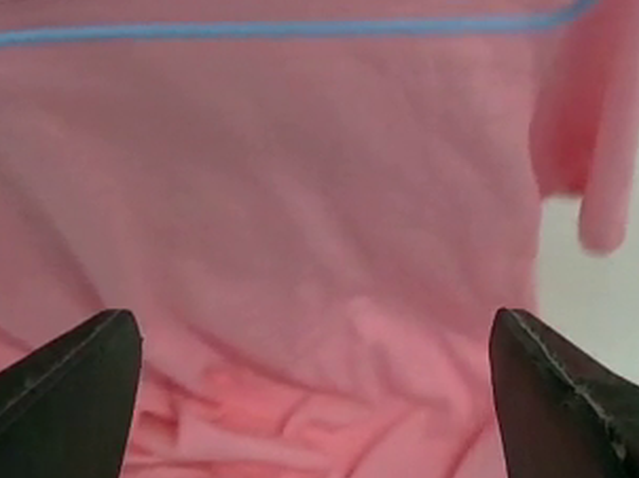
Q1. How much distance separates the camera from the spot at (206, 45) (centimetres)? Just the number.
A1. 25.1

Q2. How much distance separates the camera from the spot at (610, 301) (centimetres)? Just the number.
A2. 50.3

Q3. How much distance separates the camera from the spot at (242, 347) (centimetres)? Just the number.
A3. 44.0

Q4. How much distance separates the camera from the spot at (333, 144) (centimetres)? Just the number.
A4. 31.1

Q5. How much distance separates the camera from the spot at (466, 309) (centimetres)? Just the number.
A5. 43.4

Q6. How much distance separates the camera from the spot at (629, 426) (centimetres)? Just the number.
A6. 8.8

